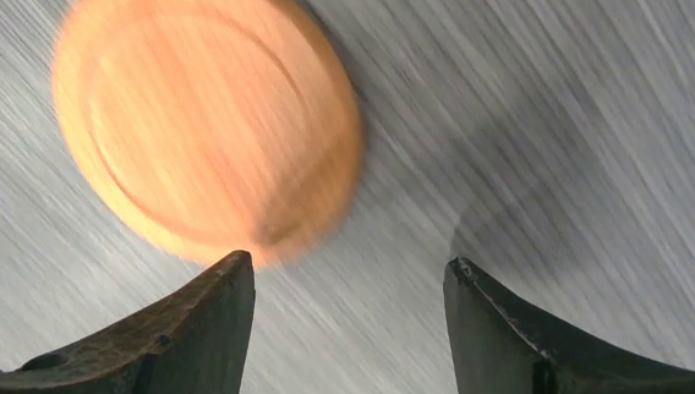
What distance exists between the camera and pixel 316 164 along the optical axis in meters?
0.141

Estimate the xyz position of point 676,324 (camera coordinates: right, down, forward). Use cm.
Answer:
(9.1, 3.5, 14.3)

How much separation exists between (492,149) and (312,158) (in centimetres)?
4.6

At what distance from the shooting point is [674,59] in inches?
4.44

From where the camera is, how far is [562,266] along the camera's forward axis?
0.144m

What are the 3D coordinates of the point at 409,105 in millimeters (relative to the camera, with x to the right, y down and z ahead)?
(16, -23, 134)

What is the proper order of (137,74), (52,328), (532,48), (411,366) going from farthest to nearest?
(52,328), (411,366), (137,74), (532,48)

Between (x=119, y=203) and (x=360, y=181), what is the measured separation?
0.076 metres

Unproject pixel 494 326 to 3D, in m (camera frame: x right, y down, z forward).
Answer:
(0.026, 0.023, 0.094)

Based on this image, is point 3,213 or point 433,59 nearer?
point 433,59

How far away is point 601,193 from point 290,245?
8.5cm

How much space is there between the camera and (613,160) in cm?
12.7

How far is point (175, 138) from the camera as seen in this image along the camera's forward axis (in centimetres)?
14.9

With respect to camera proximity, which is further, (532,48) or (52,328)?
(52,328)

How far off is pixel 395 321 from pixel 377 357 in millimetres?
18

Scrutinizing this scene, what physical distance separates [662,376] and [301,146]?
0.325 feet

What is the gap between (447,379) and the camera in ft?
0.576

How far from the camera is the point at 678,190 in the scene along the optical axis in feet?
0.413

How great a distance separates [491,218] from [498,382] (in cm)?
5.9

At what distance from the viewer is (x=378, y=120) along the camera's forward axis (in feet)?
0.451

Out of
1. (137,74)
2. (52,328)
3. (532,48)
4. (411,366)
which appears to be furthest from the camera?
(52,328)

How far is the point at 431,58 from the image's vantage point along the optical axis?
0.126m
